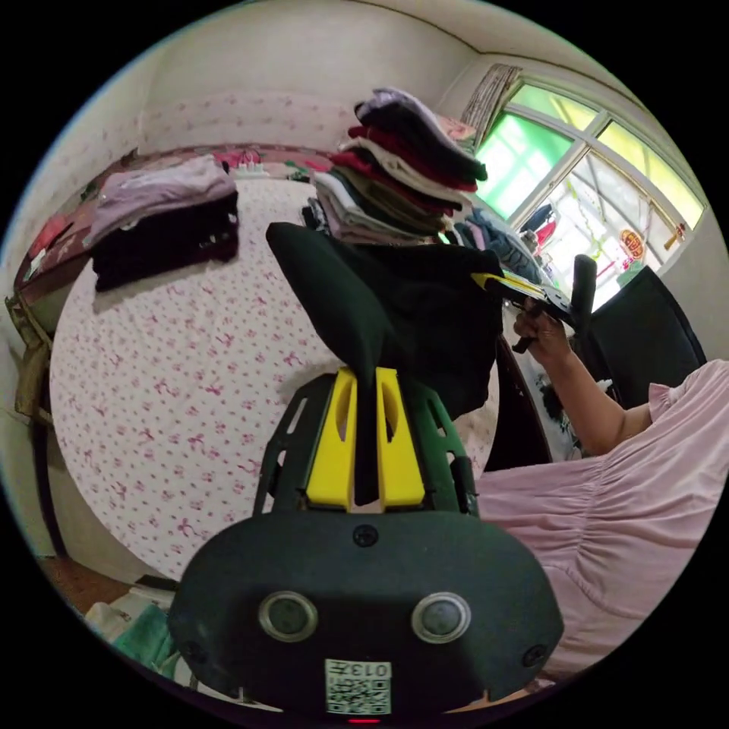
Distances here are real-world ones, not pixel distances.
the point at column 226, row 452–the point at column 381, row 532 distance: 317mm
nearer to lens (the point at column 263, row 312 / the point at column 226, row 452): The point at column 226, row 452
far object the point at column 232, row 320 vs the point at column 499, row 198: The point at column 499, row 198
the point at column 381, row 532 range from camera: 46mm
closer one (the point at column 462, row 423, the point at column 268, row 206): The point at column 462, row 423
